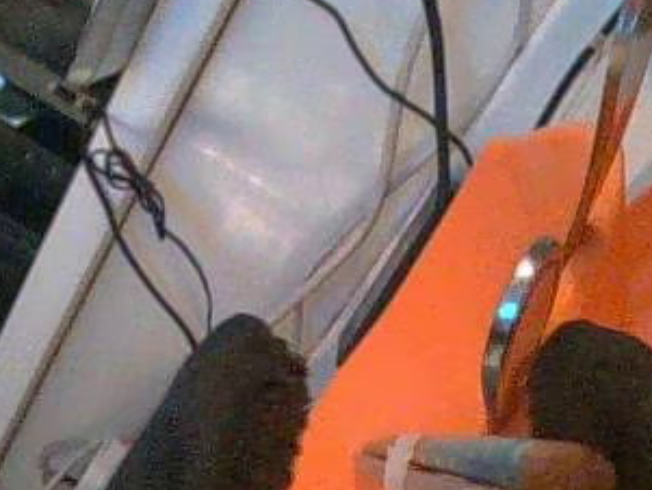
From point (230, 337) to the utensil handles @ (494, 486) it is thirty-three millimetres.
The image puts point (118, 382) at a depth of six hundred fifty-two millimetres.
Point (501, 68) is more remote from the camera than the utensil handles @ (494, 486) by four hundred thirty-five millimetres.
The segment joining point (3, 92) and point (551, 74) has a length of three hundred eighty-five millimetres.
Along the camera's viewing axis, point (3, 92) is six hundred forty millimetres out.
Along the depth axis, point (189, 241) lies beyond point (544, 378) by four hundred ninety-seven millimetres.
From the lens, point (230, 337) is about ninety-nine millimetres away.
